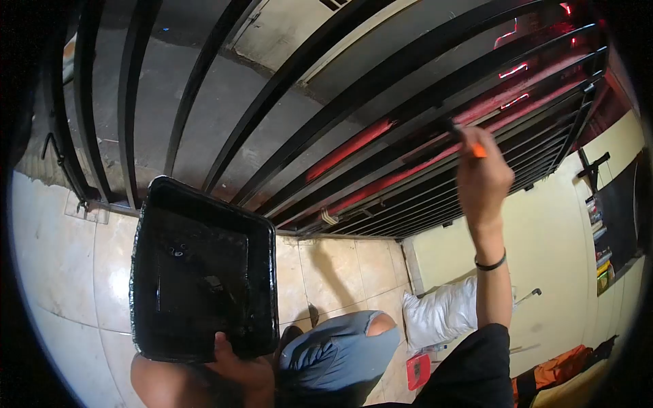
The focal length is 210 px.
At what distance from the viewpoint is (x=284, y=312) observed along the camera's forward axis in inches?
26.94

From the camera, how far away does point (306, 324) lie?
717 millimetres

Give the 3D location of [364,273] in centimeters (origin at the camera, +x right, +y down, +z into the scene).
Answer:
(17.4, 40.6, 111.2)

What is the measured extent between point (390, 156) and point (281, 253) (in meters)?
0.582

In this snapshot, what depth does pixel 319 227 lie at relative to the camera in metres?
0.766

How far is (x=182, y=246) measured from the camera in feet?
0.785

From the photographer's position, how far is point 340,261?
1020mm

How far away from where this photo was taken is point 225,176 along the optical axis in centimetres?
83.3

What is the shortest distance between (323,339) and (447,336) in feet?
3.682

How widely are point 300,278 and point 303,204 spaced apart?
14.85 inches

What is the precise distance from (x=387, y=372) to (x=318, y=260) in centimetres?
89.3

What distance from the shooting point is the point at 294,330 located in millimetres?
645

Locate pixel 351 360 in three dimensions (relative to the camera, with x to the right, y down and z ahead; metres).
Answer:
(0.036, 0.306, 0.315)

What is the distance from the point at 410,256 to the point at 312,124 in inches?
57.33

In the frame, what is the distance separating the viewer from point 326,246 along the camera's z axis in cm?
99.5

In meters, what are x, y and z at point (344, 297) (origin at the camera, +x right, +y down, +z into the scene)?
(0.054, 0.470, 0.942)

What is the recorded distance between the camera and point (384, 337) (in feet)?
1.056
